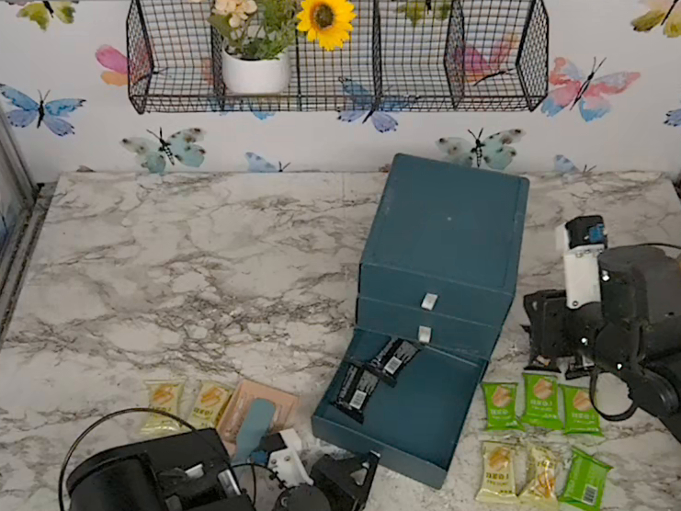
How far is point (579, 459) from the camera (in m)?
0.907
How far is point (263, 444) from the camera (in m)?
0.862
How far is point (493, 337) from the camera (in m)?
0.889
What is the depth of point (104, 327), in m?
1.050
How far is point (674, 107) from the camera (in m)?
1.146
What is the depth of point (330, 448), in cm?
92.5
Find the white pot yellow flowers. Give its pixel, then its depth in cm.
(264, 5), 86.9 cm
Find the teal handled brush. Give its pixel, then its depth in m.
(257, 424), 0.934 m
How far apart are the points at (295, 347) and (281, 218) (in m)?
0.258
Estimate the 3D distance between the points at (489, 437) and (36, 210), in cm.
85.6
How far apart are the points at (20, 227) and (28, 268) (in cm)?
13.6
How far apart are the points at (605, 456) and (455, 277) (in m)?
0.338
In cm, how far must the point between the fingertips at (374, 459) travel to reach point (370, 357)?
15.0
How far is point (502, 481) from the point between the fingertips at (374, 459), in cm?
16.4
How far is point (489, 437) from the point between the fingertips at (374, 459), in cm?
16.7
